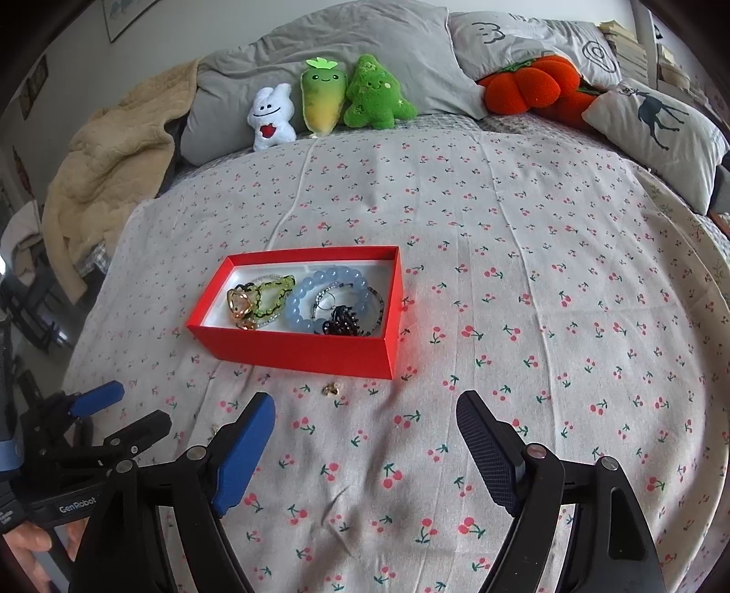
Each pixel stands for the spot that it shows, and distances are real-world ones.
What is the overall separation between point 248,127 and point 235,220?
406mm

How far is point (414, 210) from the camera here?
331 millimetres

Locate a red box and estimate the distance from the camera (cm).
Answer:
(297, 351), 20.3 cm

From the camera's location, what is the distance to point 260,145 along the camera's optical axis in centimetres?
54.7

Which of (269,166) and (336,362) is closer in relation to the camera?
(336,362)

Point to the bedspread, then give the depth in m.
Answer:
(548, 319), 0.211 m

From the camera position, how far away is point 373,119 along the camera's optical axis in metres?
0.51

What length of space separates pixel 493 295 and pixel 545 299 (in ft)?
0.17

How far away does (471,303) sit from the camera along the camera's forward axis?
0.784 ft

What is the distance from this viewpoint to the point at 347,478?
17.2cm

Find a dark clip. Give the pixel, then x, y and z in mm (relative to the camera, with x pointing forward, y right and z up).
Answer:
(342, 322), at (187, -16, -1)

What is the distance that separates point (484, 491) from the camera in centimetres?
14.7

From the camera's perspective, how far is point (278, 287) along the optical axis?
242 mm

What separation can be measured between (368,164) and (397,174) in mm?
50

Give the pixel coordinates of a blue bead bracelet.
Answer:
[329, 297]

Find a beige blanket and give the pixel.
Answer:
(105, 183)

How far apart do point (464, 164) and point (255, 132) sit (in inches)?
20.16

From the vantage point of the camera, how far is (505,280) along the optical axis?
247 mm

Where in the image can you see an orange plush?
[525,89]

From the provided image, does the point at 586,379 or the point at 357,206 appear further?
the point at 357,206

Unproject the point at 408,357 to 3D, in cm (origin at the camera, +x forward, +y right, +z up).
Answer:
(22.0, 3.3, -2.9)

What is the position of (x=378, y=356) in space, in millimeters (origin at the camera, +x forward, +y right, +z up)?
(188, 8, -24)

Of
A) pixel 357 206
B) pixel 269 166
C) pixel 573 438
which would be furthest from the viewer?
pixel 269 166
